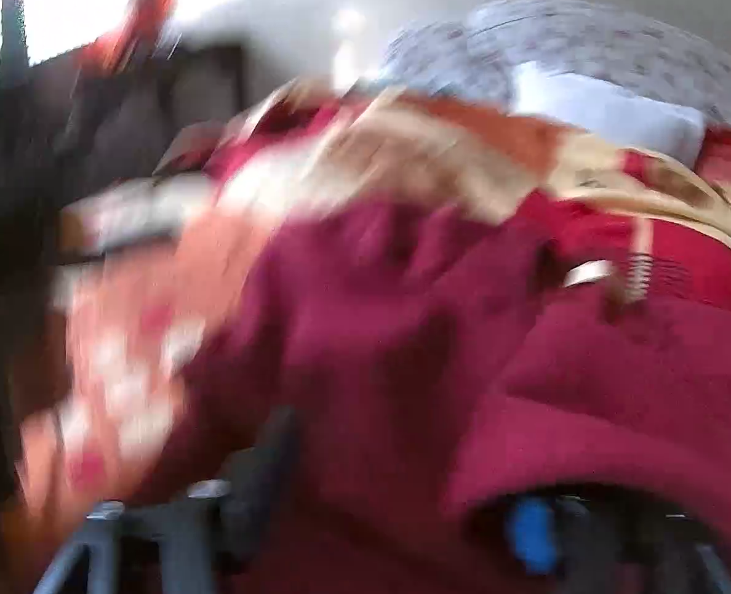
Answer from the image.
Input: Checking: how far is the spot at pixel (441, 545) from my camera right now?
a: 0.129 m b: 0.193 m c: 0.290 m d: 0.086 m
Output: a
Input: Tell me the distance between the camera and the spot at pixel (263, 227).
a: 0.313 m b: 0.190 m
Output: a
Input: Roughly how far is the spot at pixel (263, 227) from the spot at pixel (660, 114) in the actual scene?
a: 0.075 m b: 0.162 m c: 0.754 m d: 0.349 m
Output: c
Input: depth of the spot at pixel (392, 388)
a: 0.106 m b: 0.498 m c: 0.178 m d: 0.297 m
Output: c
